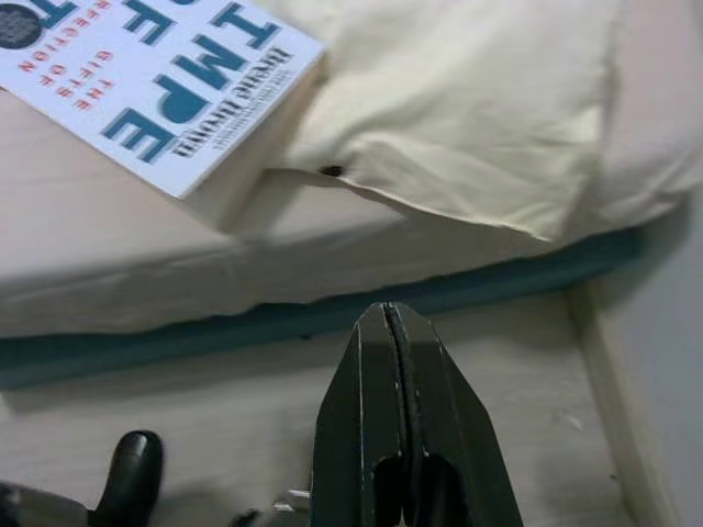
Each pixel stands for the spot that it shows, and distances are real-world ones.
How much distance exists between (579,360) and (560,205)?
0.483 meters

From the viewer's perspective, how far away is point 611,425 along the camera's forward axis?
64.4 centimetres

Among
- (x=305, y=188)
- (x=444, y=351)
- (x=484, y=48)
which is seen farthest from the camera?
(x=305, y=188)

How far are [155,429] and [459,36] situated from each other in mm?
656

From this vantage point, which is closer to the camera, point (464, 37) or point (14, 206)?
point (464, 37)

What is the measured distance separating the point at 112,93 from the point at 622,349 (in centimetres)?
65.2

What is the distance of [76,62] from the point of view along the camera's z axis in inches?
11.32

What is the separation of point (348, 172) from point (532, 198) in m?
0.123

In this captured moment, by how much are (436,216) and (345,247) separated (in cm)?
7.6

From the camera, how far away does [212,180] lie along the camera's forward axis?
0.910 ft

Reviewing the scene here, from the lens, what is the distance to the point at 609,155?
11.48 inches

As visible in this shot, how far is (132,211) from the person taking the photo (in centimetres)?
32.7

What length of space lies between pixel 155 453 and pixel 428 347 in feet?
2.167

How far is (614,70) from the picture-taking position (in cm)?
28.1

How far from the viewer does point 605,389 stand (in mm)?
648

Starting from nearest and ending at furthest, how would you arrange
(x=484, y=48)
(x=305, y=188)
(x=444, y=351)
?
(x=444, y=351) → (x=484, y=48) → (x=305, y=188)

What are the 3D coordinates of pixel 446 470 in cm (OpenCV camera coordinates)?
(1.3, 3.1, 6.6)

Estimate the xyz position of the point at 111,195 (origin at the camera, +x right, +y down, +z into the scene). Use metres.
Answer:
(-0.180, -0.049, 0.329)

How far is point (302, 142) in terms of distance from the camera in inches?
11.65

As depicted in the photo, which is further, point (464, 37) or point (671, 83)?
point (671, 83)

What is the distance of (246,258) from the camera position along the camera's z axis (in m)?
0.346

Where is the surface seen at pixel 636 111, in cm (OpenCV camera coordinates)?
(21.8, -11.7, 34.7)

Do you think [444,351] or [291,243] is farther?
[291,243]
